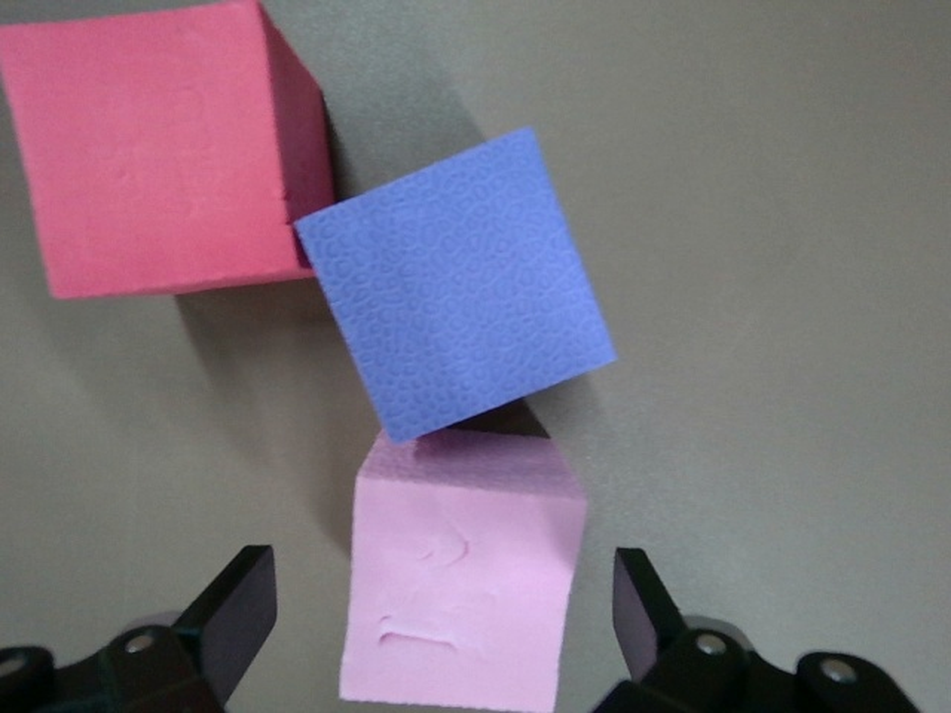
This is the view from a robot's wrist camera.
In this image, is the purple block near <453, 306> narrower than 40 millimeters? Reply YES or NO.
=> NO
If I drew a straight line from the pink block near <462, 581> to the red block near <156, 141>, how long would it be? No need to be exact. Answer in a sentence.
=> The pink block near <462, 581> and the red block near <156, 141> sit about 130 millimeters from each other.
Depth estimate for the purple block near <453, 306>, please. No need to be exact. Answer in a sentence.
=> From the lens, the purple block near <453, 306> is about 140 millimeters away.
